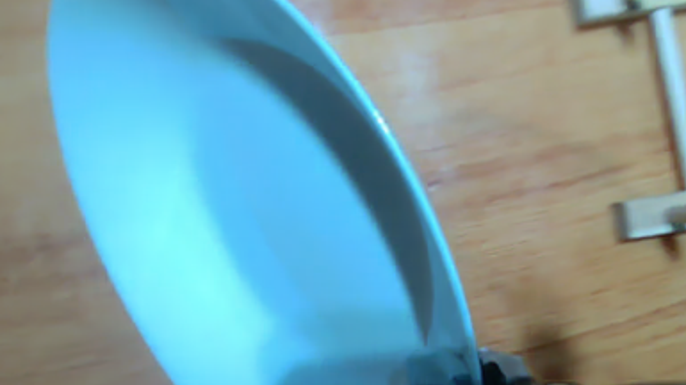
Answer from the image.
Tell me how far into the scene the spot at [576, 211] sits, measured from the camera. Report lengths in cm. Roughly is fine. 42 cm
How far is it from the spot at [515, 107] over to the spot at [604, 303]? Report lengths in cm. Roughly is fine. 11 cm
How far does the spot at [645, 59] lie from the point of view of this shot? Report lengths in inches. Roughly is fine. 17 in
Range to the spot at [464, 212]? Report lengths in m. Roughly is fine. 0.42 m
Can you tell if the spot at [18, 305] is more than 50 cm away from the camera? no
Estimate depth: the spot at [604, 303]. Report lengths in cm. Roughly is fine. 42 cm
